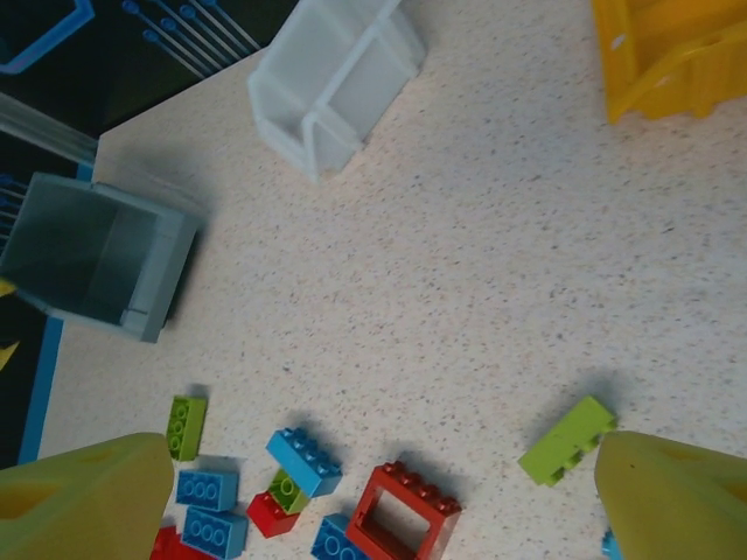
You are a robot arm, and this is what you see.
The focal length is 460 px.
In the image, the blue brick located at (x=294, y=449) is, relative to the orange-yellow container located at (x=672, y=53), on the left.
toward the orange-yellow container located at (x=672, y=53), the camera-relative depth direction for the white bin located at (x=315, y=63): closer
Moving the blue brick located at (x=294, y=449) over to the green lego located at (x=574, y=436) requires a horizontal shift in the frame to the right.
From the camera's view, relative to the green lego located at (x=574, y=436), the white bin located at (x=315, y=63) is on the left.
the depth move for the white bin located at (x=315, y=63) to reach the green lego located at (x=574, y=436), relative to the camera, is closer
Looking at the image, the orange-yellow container located at (x=672, y=53) is positioned relative to the blue brick located at (x=294, y=449) in this vertical direction: up.
Considering only the image's vertical axis, the way the green lego located at (x=574, y=436) lies from the white bin located at (x=315, y=63) is down.
